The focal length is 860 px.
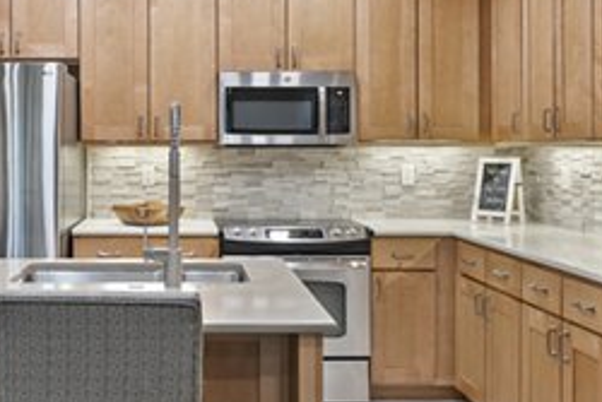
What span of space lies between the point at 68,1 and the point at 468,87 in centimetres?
219

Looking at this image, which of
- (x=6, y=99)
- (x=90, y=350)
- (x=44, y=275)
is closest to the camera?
(x=90, y=350)

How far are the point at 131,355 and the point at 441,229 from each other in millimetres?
3088

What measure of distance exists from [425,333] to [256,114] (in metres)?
1.40

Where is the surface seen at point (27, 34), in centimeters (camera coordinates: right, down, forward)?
(-145, -89, 441)

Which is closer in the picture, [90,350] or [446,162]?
[90,350]

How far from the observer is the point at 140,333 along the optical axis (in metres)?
1.70

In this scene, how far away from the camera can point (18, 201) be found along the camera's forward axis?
12.8 ft

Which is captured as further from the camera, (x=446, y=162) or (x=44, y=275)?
(x=446, y=162)

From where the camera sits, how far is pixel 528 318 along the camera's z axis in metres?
3.70

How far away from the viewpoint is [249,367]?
2.29 m

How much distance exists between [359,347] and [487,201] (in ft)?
3.80

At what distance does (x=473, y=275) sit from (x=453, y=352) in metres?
0.49

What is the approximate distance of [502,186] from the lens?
193 inches

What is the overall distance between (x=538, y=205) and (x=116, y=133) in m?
2.29

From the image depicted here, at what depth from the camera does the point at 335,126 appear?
15.1 ft

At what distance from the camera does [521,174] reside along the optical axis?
5.01m

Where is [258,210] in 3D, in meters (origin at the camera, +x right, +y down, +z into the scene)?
(-0.25, 0.05, 5.01)

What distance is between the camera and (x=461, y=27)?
478 centimetres

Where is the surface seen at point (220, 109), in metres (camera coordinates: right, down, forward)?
(-0.43, -0.49, 4.54)

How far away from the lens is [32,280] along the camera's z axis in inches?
107

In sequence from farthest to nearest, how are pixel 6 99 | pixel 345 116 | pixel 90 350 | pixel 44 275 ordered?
pixel 345 116 > pixel 6 99 > pixel 44 275 > pixel 90 350
